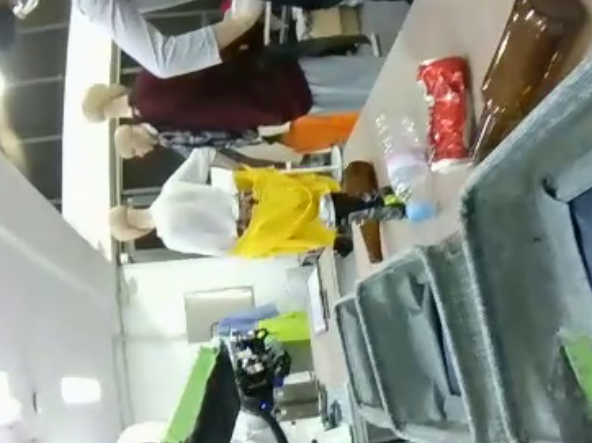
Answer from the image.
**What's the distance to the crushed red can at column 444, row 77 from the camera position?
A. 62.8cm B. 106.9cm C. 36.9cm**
A

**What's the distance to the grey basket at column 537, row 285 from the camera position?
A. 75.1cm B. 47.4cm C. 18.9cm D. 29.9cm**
B

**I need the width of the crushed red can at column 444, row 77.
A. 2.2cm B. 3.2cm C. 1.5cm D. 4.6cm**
D

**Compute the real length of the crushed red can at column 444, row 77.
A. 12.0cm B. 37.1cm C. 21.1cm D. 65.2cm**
A

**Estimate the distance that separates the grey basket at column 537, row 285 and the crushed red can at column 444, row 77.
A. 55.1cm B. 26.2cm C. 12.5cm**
B

